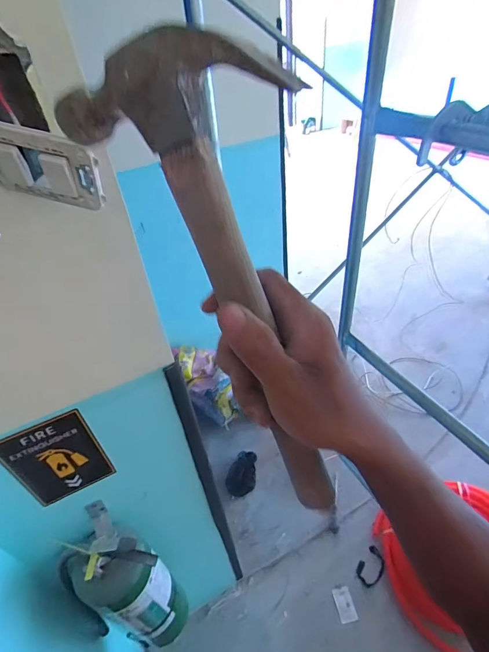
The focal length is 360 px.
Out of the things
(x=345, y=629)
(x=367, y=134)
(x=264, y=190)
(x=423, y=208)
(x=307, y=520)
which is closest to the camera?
(x=367, y=134)

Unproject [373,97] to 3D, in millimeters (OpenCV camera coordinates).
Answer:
(174, -309, 487)

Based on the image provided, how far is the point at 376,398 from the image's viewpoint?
1.662 m

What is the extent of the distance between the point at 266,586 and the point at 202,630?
0.791 feet

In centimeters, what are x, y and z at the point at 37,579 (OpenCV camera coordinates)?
(-39.2, 48.0, 68.2)

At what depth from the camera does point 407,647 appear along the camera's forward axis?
3.435 ft

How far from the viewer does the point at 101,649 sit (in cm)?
84.4

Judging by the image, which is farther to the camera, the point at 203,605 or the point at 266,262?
the point at 266,262

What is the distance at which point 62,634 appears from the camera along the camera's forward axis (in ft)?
2.421

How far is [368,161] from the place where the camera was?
1.770 ft

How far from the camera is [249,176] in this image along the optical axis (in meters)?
1.718

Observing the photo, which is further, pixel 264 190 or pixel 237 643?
pixel 264 190

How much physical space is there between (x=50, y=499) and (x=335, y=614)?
1038 millimetres

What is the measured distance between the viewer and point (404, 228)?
1715mm

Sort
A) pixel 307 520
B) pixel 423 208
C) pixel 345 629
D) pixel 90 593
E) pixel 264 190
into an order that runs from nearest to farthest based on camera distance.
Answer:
pixel 90 593
pixel 345 629
pixel 307 520
pixel 423 208
pixel 264 190

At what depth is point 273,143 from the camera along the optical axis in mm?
1632

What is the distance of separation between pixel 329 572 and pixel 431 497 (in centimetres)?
124.3

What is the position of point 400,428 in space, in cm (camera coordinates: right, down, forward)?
(71.7, 47.2, 165.7)

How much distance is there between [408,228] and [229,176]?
0.881 metres

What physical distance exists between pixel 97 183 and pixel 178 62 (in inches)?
7.70

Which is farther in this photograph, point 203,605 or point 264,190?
point 264,190

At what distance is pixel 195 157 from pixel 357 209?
0.476 meters

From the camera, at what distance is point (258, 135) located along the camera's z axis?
5.271 ft
